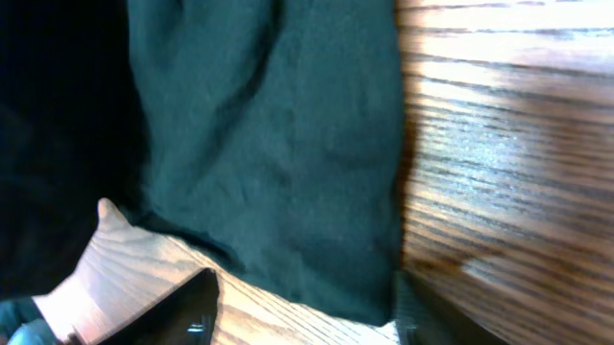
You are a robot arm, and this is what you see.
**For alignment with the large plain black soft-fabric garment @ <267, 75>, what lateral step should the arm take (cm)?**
1.4 cm to the left

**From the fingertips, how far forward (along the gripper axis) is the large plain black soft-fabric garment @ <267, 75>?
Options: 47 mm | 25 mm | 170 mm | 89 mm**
47 mm

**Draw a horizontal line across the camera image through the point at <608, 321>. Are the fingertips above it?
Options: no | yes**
yes

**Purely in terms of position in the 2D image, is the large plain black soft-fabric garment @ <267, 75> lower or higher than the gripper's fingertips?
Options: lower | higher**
higher

